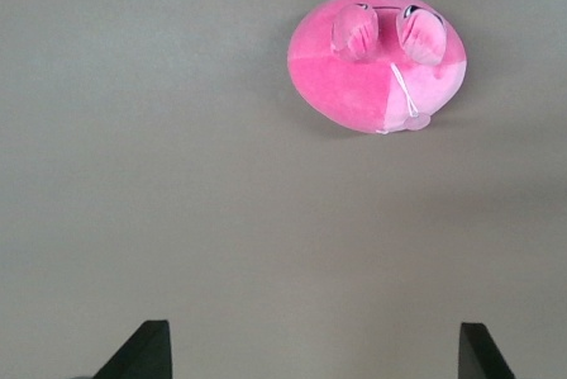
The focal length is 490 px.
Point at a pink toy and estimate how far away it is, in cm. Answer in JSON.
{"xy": [377, 64], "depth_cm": 46.0}
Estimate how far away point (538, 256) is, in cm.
64.8
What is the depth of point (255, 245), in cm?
65.2
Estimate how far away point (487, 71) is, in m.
0.607
